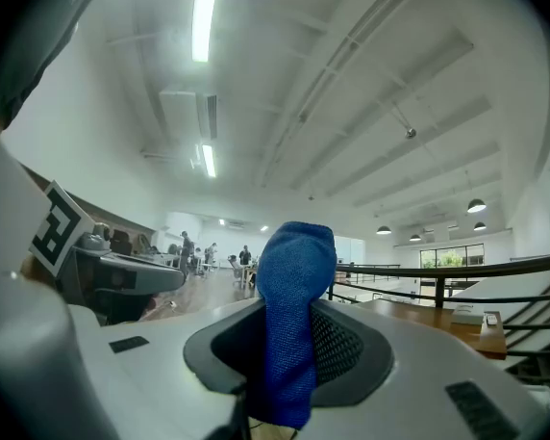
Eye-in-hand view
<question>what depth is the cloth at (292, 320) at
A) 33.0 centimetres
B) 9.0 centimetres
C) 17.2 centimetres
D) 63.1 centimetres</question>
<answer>B)</answer>
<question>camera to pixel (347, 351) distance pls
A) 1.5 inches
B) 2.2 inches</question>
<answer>B)</answer>
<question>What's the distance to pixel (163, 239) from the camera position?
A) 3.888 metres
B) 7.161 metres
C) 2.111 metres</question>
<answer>A)</answer>
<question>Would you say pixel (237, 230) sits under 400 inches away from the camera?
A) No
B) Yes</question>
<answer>B)</answer>
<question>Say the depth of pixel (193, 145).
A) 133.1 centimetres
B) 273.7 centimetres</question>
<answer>B)</answer>
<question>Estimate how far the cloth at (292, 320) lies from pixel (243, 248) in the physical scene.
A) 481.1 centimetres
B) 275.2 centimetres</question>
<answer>A)</answer>
